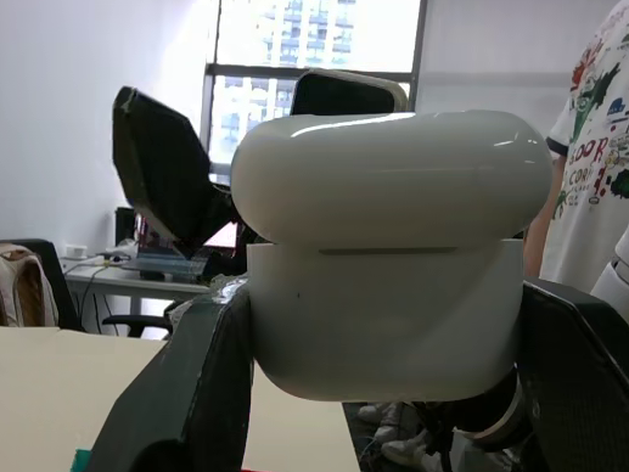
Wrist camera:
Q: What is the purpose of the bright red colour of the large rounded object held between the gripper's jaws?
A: The large rounded object held between the jaws is white, not bright red.
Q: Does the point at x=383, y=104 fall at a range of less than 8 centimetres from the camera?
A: no
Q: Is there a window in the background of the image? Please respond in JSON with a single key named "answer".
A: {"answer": "yes"}
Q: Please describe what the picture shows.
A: The picture shows a glossy white rounded object held between dark gripper jaws in an office-like room, with a pale tabletop, a desk with a laptop, a bright window and a partly visible person in a patterned shirt.
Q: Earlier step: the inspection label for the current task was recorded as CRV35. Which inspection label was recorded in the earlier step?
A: The recorded inspection label was CRV35.
